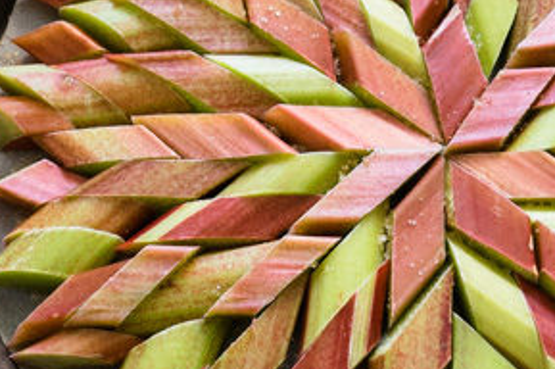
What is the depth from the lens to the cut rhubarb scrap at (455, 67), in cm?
50.7
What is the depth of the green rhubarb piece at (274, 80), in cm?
50.8
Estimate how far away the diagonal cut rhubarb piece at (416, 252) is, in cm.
48.6
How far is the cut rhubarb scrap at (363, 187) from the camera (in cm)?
49.1
